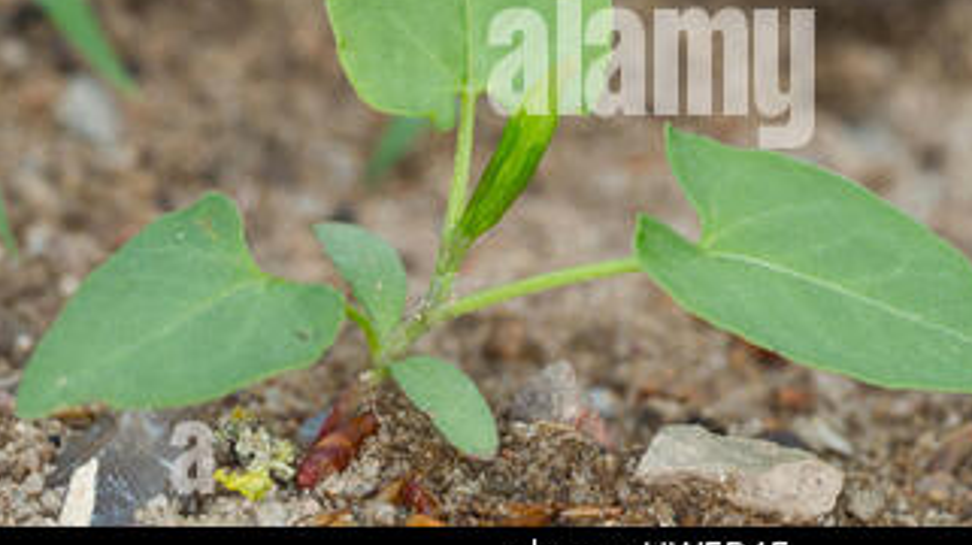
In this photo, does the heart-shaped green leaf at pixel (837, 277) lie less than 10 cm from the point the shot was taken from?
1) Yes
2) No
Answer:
2) No
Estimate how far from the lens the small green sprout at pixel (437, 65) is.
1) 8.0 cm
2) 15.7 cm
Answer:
2) 15.7 cm
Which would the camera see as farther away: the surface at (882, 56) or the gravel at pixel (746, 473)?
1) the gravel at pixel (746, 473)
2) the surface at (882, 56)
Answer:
2) the surface at (882, 56)
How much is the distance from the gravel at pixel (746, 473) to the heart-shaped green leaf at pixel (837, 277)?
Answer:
1.7 cm
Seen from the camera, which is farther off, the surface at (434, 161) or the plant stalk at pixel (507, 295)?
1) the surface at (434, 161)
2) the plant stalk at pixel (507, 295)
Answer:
1) the surface at (434, 161)
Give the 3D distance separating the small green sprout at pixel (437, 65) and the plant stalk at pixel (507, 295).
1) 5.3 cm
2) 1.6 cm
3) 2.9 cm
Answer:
2) 1.6 cm
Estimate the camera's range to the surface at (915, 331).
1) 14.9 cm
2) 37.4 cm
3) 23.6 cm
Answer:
1) 14.9 cm
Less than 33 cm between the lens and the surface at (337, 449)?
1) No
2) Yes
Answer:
2) Yes
